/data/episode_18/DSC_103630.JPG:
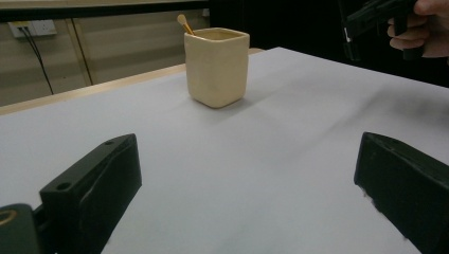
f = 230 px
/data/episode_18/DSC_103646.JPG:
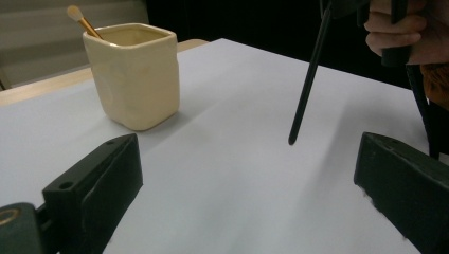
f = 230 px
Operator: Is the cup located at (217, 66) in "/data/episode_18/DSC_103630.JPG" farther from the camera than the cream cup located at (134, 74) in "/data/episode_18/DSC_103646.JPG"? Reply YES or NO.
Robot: YES
